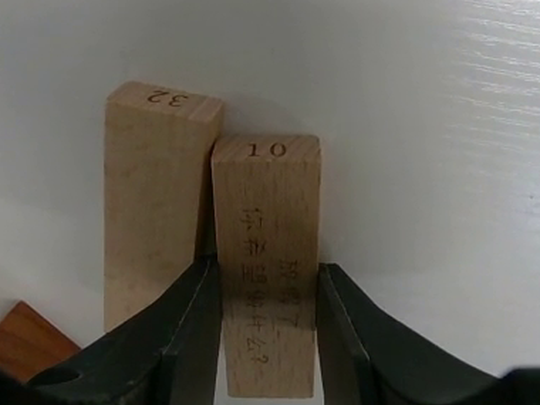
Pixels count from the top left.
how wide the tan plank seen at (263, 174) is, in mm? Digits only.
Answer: 24
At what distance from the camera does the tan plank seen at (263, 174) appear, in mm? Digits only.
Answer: 125
